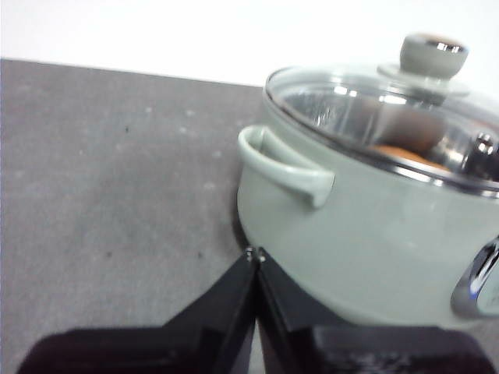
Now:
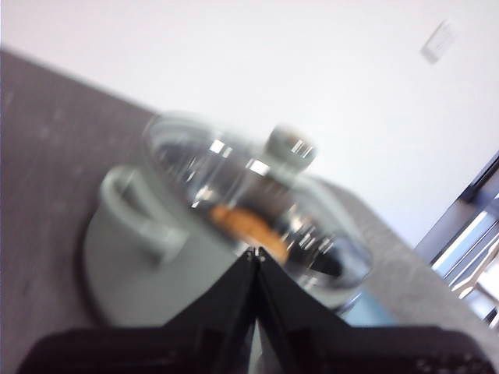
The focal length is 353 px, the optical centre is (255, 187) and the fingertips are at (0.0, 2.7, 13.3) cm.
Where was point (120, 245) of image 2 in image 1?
[269, 199]
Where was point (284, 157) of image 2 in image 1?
[426, 67]
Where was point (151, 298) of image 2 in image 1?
[313, 243]
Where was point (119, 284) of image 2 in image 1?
[278, 235]
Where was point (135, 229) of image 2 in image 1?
[280, 176]
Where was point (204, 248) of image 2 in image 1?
[359, 180]
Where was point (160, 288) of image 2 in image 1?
[319, 231]
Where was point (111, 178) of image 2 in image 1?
[246, 135]
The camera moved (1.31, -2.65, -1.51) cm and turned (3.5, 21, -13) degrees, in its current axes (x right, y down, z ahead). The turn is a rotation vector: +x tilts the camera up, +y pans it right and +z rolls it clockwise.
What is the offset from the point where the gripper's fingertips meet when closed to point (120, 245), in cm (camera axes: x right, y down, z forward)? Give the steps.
In image 1: (269, 199)
Lens distortion: small
With the camera's turn undone = (269, 199) rotated by (-3.5, -21, 13) degrees = (130, 210)
Disparity in y = 210 - 245 = -35 px
Pixels from centre = 210 - 187 = 23 px
Depth = (focal length · move down - pixels from centre · move ahead) / disparity = (353 · (-2.65) - 23 · (-1.51)) / (-35) = (-935.45 - (-34.73)) / (-35) = -900.72 / (-35) = 25.7 cm
Right of the camera = (x - centre x) · depth / focal length = (120 - 255) · 25.7 / 353 = -9.8 cm
Down from the camera = (y - centre y) · depth / focal length = (245 - 187) · 25.7 / 353 = 4.2 cm
Offset = (right, down, depth) - fingertips = (-9.8, 4.2, 25.7) - (0.0, 2.7, 13.3) = (-9.8, 1.5, 12.4) cm
Between the fingers? no
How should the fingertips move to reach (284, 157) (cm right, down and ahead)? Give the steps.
In image 1: (426, 67)
Lens distortion: small
With the camera's turn undone = (426, 67) rotated by (-3.5, -21, 13) degrees = (301, 125)
Disparity in y = 125 - 157 = -32 px
Pixels from centre = 125 - 187 = -62 px
Depth = (focal length · move down - pixels from centre · move ahead) / disparity = (353 · (-2.65) - (-62) · (-1.51)) / (-32) = (-935.45 - 93.62) / (-32) = -1029.07 / (-32) = 32.2 cm
Right of the camera = (x - centre x) · depth / focal length = (284 - 255) · 32.2 / 353 = 2.6 cm
Down from the camera = (y - centre y) · depth / focal length = (157 - 187) · 32.2 / 353 = -2.7 cm
Offset = (right, down, depth) - fingertips = (2.6, -2.7, 32.2) - (0.0, 2.7, 13.3) = (2.6, -5.4, 18.9) cm
Between the fingers? no
